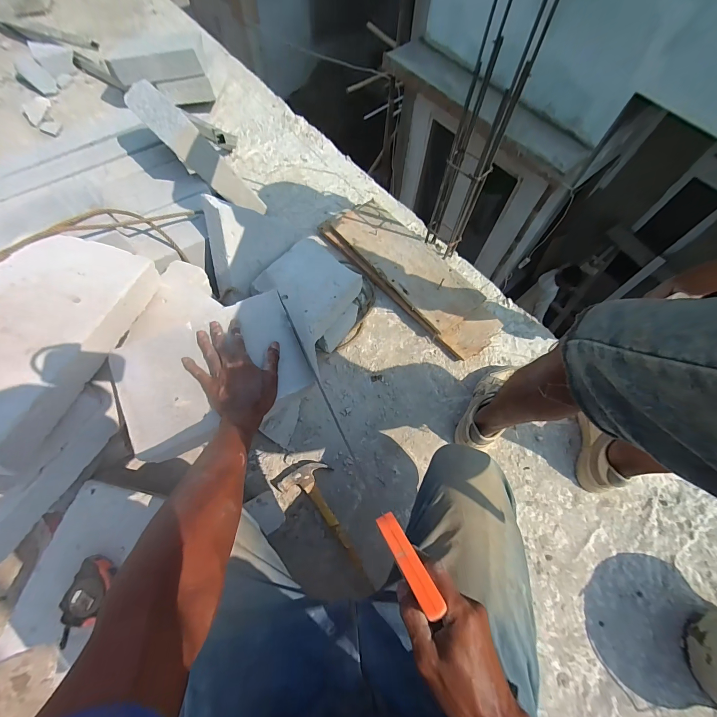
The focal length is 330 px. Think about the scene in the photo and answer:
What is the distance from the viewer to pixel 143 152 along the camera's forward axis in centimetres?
86.3

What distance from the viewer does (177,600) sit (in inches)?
9.96

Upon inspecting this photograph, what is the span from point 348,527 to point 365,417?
0.245 metres

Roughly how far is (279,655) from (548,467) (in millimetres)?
674

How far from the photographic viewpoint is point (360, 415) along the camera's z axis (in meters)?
0.826

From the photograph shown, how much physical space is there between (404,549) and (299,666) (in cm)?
22.3

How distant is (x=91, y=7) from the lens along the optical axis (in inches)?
56.83

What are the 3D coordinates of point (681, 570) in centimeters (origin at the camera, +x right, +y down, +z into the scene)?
(69.0, 45.2, 71.0)

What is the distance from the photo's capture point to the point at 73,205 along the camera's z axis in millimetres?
727

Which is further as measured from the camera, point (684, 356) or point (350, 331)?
point (350, 331)

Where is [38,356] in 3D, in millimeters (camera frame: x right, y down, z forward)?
(-453, -3, 469)

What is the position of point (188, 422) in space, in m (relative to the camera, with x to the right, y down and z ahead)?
(-0.269, 0.101, 0.524)

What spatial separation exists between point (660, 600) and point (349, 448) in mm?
713

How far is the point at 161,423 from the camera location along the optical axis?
0.523 metres

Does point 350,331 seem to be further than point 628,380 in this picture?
Yes

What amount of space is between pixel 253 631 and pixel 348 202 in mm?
1092

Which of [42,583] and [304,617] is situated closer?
[304,617]

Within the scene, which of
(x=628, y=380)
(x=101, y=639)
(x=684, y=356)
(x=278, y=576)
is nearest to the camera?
(x=101, y=639)

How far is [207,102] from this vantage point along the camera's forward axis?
47.31 inches

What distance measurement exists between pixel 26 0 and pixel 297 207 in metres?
1.536

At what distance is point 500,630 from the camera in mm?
415

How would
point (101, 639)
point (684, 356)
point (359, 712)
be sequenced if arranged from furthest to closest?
point (359, 712), point (684, 356), point (101, 639)

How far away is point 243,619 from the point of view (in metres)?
0.428
